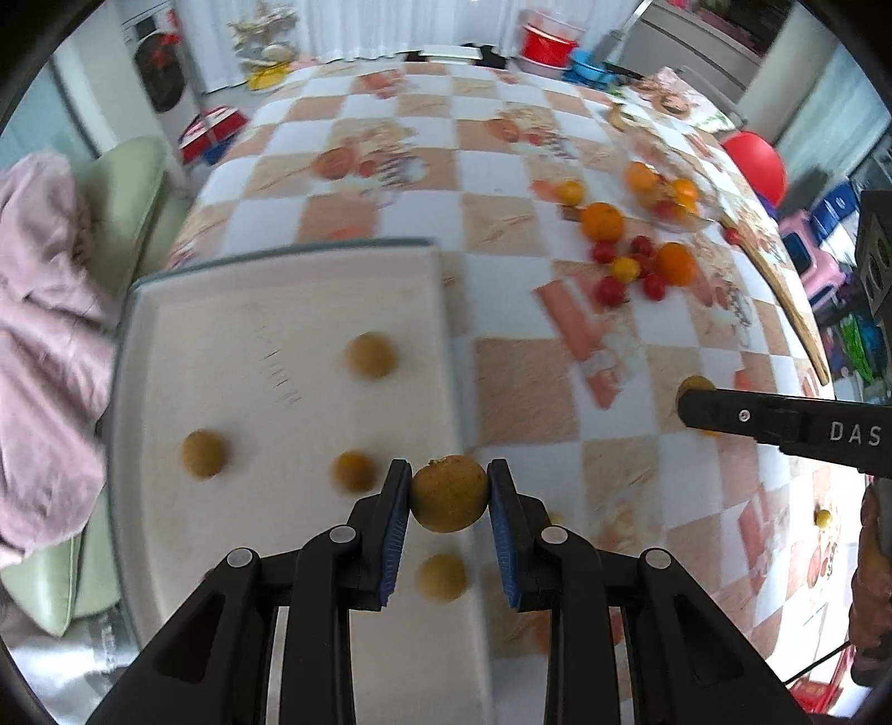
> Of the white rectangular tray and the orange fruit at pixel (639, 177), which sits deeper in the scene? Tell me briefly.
The orange fruit, I'd say.
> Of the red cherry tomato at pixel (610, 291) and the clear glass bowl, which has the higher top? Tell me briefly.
It's the clear glass bowl.
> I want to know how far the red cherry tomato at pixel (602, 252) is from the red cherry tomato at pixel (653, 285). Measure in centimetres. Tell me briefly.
4.8 cm
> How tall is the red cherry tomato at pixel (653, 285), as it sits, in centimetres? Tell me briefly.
I'd say 1.6 cm.
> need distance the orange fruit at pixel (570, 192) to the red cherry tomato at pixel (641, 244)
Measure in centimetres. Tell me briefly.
It comes to 7.3 cm.
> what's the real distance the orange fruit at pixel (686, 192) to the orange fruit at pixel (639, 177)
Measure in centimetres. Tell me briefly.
I get 6.1 cm.
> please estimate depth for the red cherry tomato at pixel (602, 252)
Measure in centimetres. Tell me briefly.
It's about 22.7 cm away.
